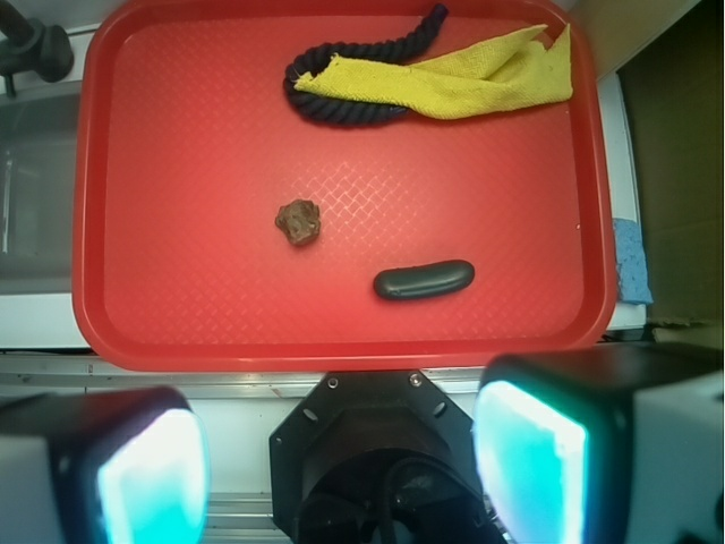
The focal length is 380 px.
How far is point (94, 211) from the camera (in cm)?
28.0
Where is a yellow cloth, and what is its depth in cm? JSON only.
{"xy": [454, 81], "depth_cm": 27.8}
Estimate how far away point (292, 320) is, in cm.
28.6
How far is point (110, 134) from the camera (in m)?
0.291
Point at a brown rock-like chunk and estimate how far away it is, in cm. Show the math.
Location: (299, 222)
Opposite edges: (281, 231), (320, 212)
Span in pixels = sqrt((320 - 281)^2 + (231 - 212)^2) = 43 px
Physical span: about 3.1 cm
Distance = focal length * physical span / span in pixels = 380 * 3.1 / 43 = 27.4 cm
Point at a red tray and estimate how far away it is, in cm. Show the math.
Location: (180, 171)
Opposite edges: (76, 185), (606, 185)
Span in pixels = 606 - 76 = 530 px
Physical span: about 41.4 cm
Distance = focal length * physical span / span in pixels = 380 * 41.4 / 530 = 29.7 cm
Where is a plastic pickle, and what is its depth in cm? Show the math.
Location: (425, 280)
Opposite edges: (374, 289), (474, 274)
Span in pixels = sqrt((474 - 374)^2 + (289 - 274)^2) = 101 px
Physical span: about 7.4 cm
Distance = focal length * physical span / span in pixels = 380 * 7.4 / 101 = 27.8 cm
